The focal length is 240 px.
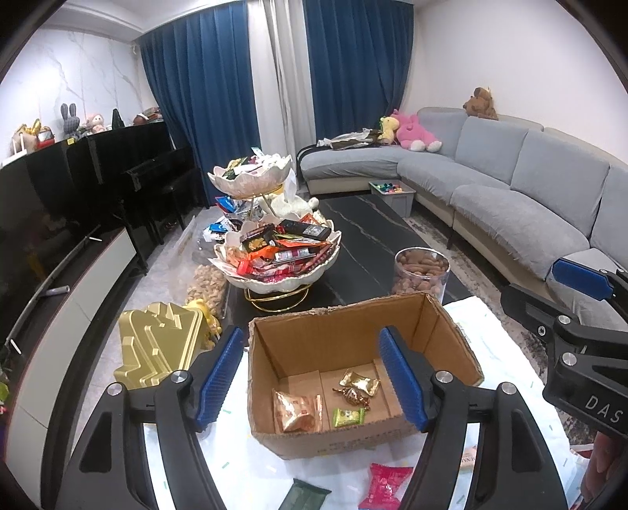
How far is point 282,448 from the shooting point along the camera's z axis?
0.194 meters

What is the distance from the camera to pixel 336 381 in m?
0.345

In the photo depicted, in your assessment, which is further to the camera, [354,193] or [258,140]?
[258,140]

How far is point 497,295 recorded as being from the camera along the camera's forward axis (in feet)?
3.068

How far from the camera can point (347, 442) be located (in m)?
0.205

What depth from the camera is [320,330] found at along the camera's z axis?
0.301 meters

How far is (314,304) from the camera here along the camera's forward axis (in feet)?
1.668

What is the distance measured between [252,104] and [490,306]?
248.5 centimetres

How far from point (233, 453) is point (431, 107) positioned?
121.68 inches

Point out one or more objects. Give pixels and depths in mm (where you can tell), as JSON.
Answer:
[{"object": "green sweet", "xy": [347, 417], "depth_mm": 285}, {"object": "tiered snack stand", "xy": [279, 255], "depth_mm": 458}, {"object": "pink packet", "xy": [387, 485]}, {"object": "dark green bar", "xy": [308, 496]}, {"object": "orange-gold packet", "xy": [296, 410], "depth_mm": 271}, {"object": "gold-wrapped sweet", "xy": [359, 383], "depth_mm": 332}]

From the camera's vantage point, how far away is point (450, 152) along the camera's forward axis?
170.1cm

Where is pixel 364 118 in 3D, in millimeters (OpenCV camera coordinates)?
(579, -1607, 2224)

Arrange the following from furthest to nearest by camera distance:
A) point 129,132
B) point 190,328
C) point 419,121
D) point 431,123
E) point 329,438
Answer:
point 419,121, point 431,123, point 129,132, point 190,328, point 329,438

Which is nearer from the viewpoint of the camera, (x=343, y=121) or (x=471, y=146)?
(x=471, y=146)

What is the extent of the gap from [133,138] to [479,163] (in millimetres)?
2780

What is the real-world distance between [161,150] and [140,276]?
4.556 ft

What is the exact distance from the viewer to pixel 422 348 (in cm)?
31.8

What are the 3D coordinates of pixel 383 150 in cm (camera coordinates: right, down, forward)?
(60.4, -97.1, 179.5)
